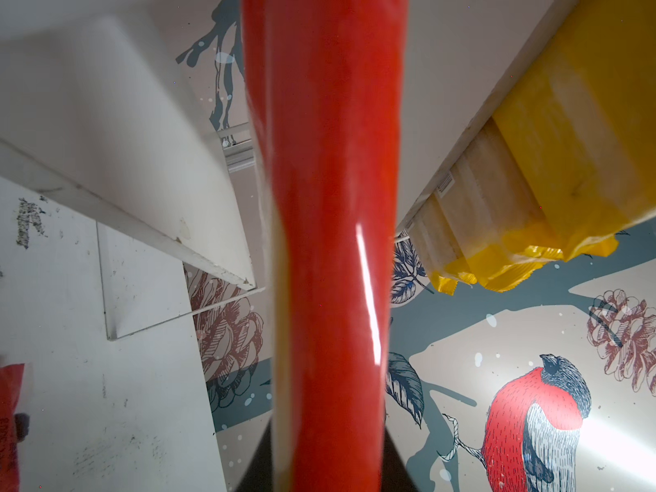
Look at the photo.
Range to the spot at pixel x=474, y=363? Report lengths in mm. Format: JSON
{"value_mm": 543}
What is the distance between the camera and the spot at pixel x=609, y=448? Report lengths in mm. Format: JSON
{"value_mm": 515}
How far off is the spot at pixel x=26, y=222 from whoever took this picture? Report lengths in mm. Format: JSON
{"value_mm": 240}
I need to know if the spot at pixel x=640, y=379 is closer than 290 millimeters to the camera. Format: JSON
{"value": false}
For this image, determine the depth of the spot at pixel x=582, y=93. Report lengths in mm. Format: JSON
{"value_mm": 97}
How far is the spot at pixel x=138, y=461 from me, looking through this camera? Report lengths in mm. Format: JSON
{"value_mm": 287}
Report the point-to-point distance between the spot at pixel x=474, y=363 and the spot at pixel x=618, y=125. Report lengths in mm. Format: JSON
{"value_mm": 550}
